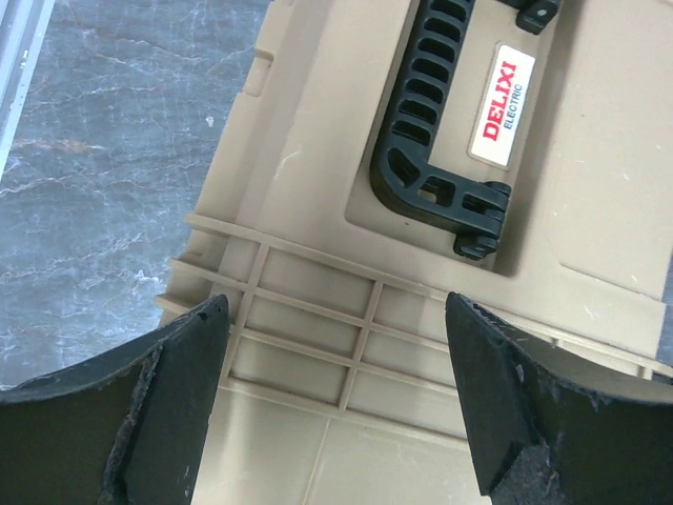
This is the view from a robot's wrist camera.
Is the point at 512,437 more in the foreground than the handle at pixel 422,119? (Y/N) Y
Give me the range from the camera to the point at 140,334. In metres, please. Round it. 0.35 metres
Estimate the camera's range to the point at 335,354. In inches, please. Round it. 6 inches
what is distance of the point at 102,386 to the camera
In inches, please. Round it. 3 inches
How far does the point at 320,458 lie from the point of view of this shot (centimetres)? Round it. 16 centimetres
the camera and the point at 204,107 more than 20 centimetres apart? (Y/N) Y
